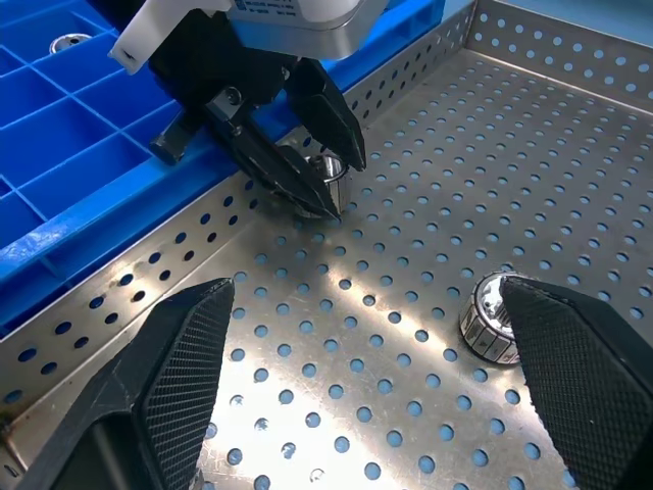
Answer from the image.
| point x=250, y=209 depth value | 23.7 cm. |
| point x=320, y=429 depth value | 17.5 cm. |
| point x=283, y=464 depth value | 16.6 cm. |
| point x=299, y=401 depth value | 18.2 cm. |
